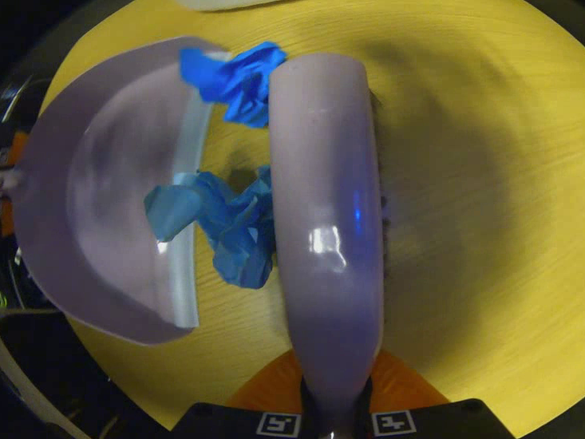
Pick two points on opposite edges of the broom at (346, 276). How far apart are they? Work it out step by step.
Actual size ≈ 3.4 cm
Opposite edges: (280, 282), (383, 274)
Apparent size = √((383 − 280)² + (282 − 274)²) = 103 px
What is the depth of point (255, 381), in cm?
8.9
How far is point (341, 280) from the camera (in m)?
0.08
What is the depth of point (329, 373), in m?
0.08
